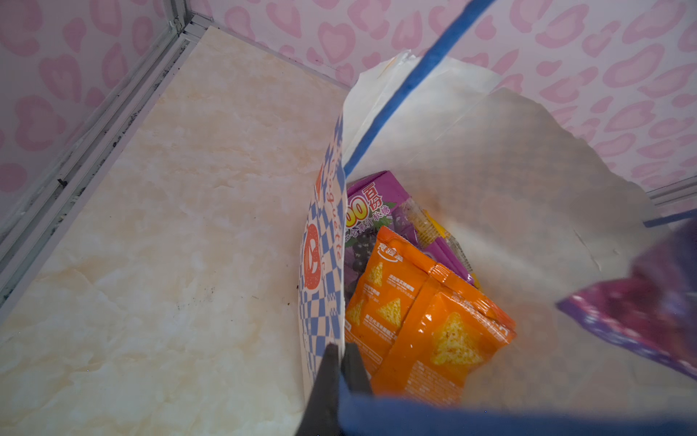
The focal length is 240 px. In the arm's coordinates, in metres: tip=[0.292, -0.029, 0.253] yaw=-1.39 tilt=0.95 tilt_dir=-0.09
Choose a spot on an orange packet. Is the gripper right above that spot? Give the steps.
Orange packet: pixel (456, 329)
Spot straight below the gripper: (308, 352)
Offset right in the picture ~ 0.148 m
Offset up in the picture ~ 0.012 m
Picture right, in the arm's axes = (cos(yaw), sin(yaw)) = (cos(-1.39), sin(-1.39)) = (0.180, -0.984)
Picture up, in the arm's axes = (-sin(yaw), cos(yaw)) = (0.984, 0.180)
Move = offset right * picture right + offset up * picture up = 0.148 * (0.180, -0.984) + 0.012 * (0.984, 0.180) = (0.038, -0.143) m
Goal = tip + move = (0.292, -0.029) + (0.038, -0.143) = (0.330, -0.172) m
Distance to move = sqrt(0.038**2 + (-0.143)**2) = 0.148 m
Lined up (within 0.02 m)? 0.148 >= 0.02, so no
